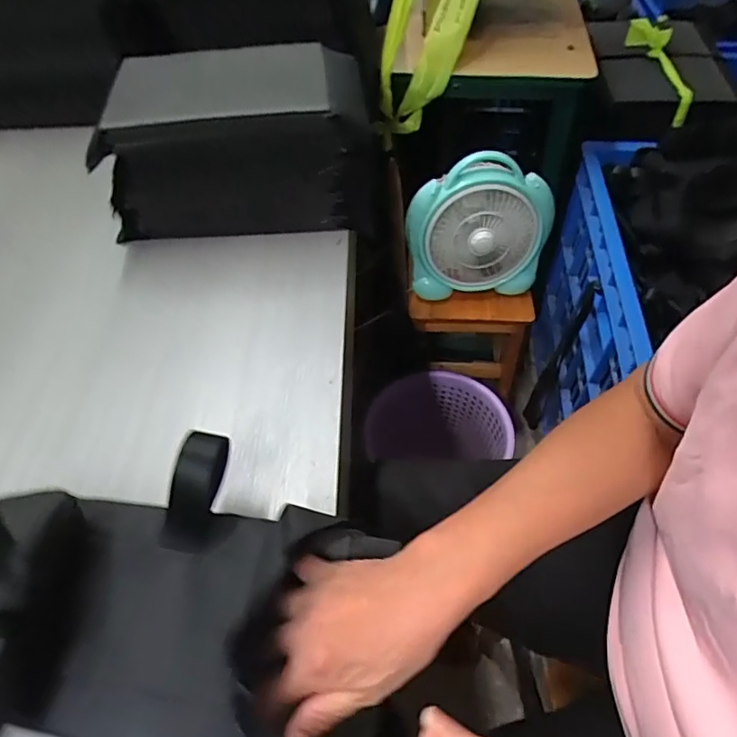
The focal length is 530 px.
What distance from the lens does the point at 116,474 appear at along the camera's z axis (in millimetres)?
490

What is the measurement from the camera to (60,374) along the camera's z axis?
1.745ft

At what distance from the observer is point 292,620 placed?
0.347 metres

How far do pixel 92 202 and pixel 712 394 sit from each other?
1.901 feet

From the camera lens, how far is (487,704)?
96.3 cm

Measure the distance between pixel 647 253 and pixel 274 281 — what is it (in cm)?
59.3

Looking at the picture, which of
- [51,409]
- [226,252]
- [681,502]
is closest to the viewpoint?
[681,502]

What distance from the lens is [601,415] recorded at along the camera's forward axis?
37.1 centimetres

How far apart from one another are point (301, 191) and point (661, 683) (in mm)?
527

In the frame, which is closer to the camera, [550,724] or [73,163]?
[550,724]

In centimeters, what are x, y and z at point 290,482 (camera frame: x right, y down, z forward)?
(-6.3, 9.2, 42.8)

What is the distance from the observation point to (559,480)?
355 mm

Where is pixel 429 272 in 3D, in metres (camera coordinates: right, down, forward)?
(0.105, -0.166, 0.905)

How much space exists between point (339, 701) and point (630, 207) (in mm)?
777

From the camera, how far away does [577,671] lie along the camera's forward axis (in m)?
0.483

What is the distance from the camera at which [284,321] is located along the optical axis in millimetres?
531

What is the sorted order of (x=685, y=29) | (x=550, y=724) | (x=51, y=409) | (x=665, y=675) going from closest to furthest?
(x=665, y=675), (x=550, y=724), (x=51, y=409), (x=685, y=29)

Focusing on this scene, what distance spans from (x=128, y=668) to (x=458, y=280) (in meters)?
0.748

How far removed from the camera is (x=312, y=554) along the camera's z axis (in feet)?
1.234

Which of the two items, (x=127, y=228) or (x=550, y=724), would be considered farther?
(x=127, y=228)

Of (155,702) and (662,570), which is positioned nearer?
(155,702)

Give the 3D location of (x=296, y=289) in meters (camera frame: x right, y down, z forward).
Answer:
(-0.075, -0.083, 0.552)

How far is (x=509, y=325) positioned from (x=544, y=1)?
67.3cm
